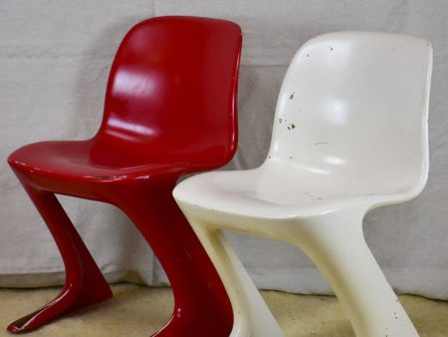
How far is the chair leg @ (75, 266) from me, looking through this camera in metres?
about 2.69 m
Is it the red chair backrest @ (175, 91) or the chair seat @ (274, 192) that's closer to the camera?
the chair seat
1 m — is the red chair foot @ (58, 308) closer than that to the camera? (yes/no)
no
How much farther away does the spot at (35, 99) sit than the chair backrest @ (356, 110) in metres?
about 0.41 m
